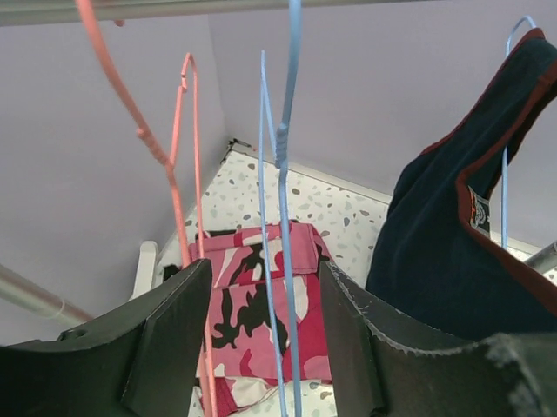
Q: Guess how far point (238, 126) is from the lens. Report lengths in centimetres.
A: About 76 cm
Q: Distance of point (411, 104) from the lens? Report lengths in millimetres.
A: About 546 mm
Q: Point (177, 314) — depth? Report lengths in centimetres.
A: About 10 cm
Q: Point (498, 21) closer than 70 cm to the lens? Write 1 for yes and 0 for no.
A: 1
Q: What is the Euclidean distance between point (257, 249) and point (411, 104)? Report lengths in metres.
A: About 0.36 m
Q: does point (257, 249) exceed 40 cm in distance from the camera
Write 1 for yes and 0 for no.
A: 1
